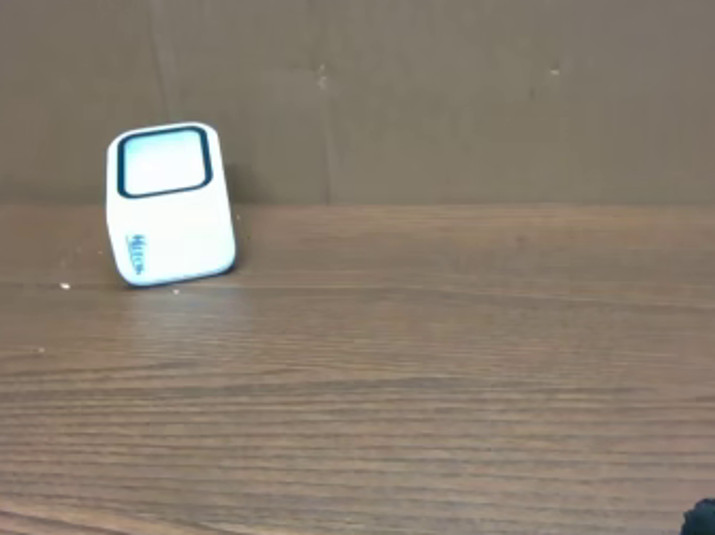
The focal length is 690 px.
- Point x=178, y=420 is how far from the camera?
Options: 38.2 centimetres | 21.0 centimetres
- 38.2 centimetres
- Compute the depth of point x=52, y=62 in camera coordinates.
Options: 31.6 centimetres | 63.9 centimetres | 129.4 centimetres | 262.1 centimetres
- 63.9 centimetres
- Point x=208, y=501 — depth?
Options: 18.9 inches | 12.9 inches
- 12.9 inches
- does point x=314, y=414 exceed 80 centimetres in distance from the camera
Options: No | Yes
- No
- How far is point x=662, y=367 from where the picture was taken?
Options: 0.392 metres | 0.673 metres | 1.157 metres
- 0.392 metres
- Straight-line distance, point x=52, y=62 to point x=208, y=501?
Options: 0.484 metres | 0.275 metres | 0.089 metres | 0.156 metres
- 0.484 metres
